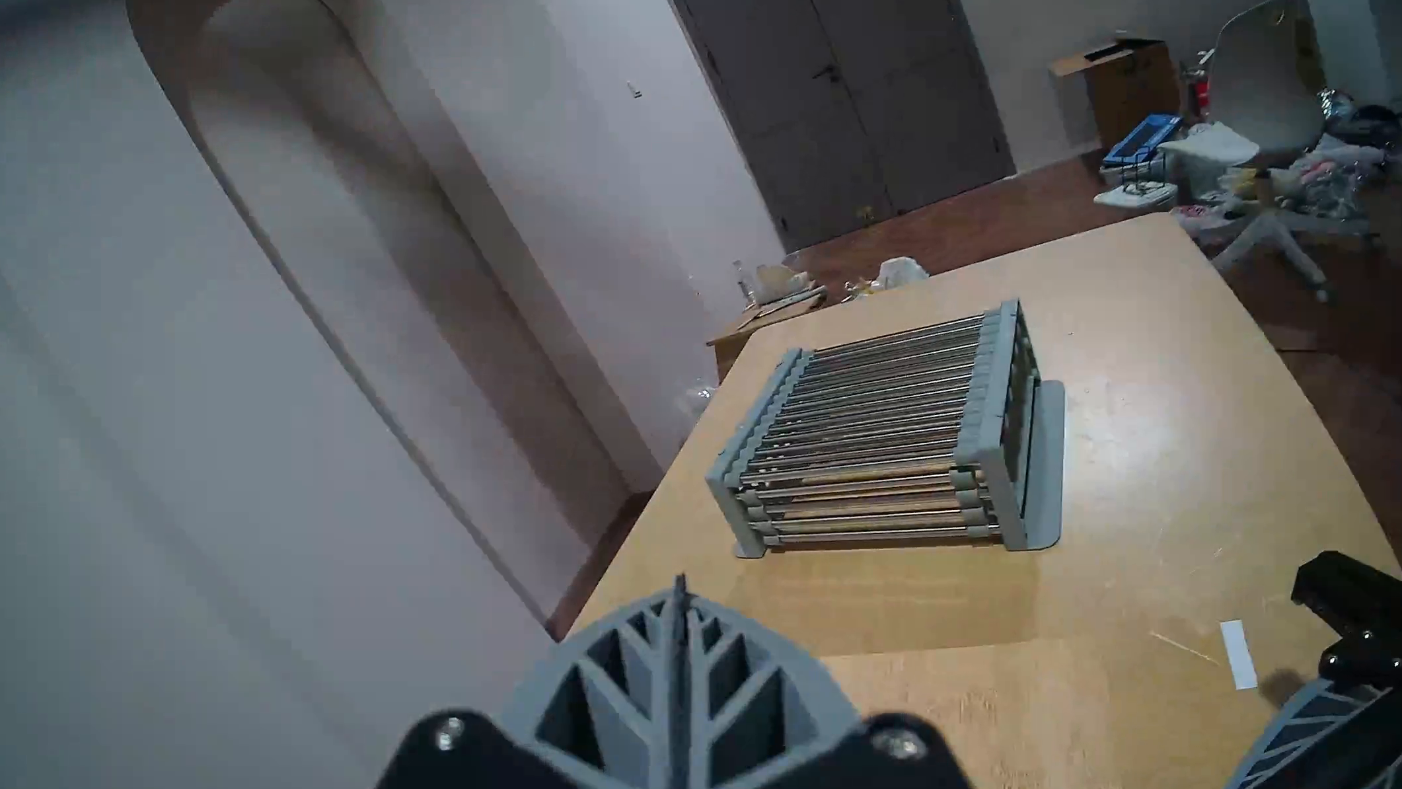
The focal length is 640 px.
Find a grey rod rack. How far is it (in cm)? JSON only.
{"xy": [883, 451], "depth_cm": 45.0}
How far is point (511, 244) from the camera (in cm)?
204.1
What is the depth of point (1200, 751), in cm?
25.8
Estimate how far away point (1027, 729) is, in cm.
29.8
